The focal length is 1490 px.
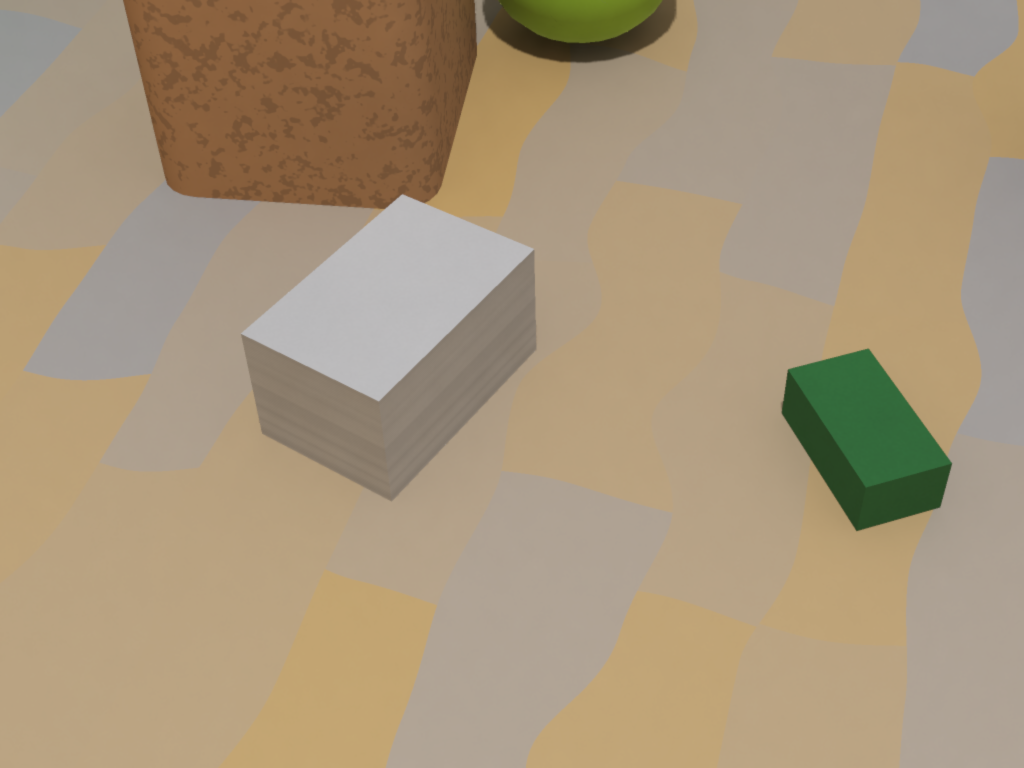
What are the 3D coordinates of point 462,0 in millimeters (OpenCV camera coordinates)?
(-14, -111, 432)

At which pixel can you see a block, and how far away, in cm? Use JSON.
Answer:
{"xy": [865, 439], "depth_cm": 32.8}

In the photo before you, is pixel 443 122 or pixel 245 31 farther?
pixel 443 122

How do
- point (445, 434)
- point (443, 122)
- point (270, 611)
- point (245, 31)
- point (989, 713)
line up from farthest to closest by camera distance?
point (443, 122), point (245, 31), point (445, 434), point (270, 611), point (989, 713)

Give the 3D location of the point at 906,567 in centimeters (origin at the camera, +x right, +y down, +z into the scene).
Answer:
(8.5, 3.9, 32.1)

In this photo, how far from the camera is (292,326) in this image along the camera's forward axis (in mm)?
332

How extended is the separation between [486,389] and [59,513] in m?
0.102

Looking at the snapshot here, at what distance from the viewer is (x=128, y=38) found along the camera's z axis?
479mm

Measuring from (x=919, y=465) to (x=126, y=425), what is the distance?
0.184m

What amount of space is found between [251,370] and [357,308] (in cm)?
2.8

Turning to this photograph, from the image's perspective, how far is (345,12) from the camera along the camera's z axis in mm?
370

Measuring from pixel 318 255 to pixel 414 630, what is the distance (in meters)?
0.126

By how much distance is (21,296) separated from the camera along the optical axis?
0.391m

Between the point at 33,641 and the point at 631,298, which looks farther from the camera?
the point at 631,298

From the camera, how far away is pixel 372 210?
0.413 meters

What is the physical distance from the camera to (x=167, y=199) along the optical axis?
419 mm

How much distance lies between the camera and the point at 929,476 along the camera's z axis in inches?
12.71

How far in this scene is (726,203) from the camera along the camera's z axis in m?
0.411
